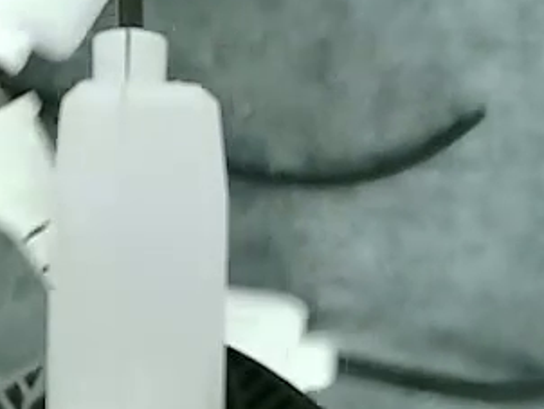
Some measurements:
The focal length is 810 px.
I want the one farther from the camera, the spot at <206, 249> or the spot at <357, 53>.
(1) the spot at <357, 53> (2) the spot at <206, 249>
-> 1
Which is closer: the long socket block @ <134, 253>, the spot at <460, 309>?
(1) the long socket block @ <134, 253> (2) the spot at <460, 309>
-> 1
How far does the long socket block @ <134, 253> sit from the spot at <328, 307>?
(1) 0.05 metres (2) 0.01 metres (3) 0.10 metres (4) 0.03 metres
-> 3
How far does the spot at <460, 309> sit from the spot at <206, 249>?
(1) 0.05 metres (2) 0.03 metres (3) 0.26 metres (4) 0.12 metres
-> 4
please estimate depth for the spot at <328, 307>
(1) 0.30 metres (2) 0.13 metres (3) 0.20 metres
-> 3
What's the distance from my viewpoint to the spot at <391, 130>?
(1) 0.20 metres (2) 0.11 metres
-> 1
